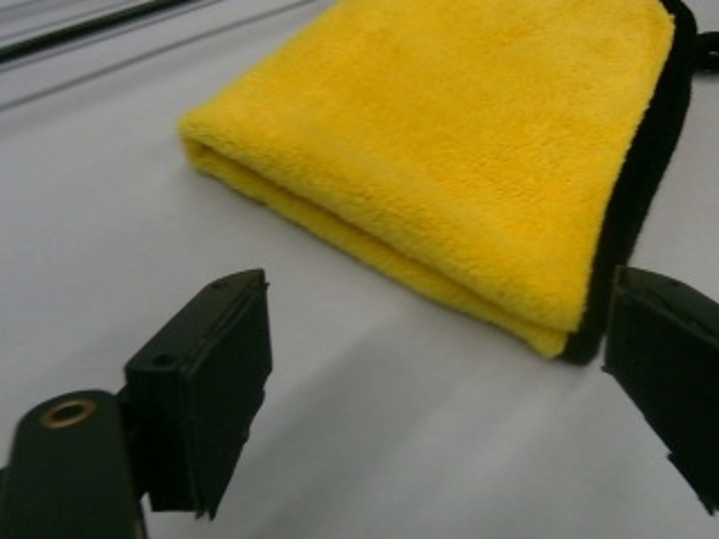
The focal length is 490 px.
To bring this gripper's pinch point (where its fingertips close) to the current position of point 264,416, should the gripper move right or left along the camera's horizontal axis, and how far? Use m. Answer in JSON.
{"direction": "left", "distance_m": 0.042}

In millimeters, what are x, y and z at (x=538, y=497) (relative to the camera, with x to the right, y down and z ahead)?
(47, 60, 125)

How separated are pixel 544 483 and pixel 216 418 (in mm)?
95

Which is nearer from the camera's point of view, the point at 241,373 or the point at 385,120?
the point at 241,373

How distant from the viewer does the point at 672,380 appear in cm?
7.5

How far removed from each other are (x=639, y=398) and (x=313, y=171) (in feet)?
0.336

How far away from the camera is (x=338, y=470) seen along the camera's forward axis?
126mm

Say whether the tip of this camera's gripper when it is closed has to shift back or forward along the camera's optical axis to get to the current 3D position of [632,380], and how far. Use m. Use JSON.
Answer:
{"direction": "back", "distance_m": 0.027}

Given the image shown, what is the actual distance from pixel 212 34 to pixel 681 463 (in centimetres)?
22.6

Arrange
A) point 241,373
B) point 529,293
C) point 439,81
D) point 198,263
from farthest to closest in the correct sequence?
point 439,81
point 198,263
point 529,293
point 241,373

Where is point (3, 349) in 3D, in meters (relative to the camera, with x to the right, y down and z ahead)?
(-0.096, 0.022, 0.137)

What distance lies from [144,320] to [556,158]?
143 millimetres

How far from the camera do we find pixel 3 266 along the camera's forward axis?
150mm

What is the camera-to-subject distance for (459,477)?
0.415ft

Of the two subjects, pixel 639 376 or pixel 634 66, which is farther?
pixel 634 66

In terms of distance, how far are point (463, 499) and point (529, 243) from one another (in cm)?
7.4

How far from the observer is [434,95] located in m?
0.180

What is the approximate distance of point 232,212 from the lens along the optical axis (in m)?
0.166

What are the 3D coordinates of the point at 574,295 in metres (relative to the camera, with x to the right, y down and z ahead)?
(0.058, 0.007, 0.128)

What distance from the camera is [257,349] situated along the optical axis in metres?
0.090

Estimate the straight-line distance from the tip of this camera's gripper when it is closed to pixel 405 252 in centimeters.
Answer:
3.3

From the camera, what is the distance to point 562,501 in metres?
0.125

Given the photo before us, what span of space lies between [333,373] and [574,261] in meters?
0.076

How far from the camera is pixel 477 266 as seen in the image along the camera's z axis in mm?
136

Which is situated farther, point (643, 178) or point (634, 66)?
point (634, 66)

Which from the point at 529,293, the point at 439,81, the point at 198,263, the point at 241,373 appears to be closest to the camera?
the point at 241,373

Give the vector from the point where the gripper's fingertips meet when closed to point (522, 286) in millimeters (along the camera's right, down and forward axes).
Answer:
(28, -3, 19)
